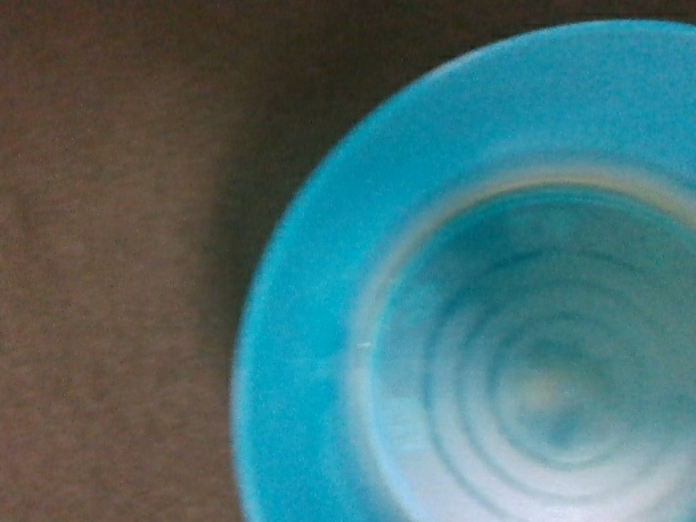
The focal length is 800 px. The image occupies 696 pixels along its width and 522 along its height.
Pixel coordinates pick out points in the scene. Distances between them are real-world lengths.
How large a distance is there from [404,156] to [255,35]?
5.2cm

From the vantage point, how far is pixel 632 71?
13.1 centimetres

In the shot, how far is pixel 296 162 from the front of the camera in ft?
0.559

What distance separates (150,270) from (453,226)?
64mm

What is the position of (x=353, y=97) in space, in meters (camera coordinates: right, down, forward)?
(0.001, -0.034, 0.171)

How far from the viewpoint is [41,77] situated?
17.3cm

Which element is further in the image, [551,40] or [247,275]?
[247,275]

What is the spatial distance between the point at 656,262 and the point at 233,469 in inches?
3.83

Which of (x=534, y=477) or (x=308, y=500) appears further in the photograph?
(x=534, y=477)

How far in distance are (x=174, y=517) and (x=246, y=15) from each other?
106 mm

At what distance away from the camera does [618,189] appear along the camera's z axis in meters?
0.165

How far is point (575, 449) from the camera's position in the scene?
0.540 feet

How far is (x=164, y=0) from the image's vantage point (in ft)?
0.568

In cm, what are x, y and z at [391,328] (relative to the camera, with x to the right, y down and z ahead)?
(0.9, 1.4, 16.7)

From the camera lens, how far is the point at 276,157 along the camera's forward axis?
17.1cm

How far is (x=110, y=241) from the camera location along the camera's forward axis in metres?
0.171

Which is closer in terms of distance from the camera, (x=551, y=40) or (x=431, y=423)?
(x=551, y=40)

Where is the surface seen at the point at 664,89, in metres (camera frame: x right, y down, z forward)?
(0.052, -0.028, 0.135)

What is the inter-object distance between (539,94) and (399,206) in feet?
0.113

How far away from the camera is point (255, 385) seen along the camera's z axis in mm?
125

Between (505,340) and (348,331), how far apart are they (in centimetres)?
3.3
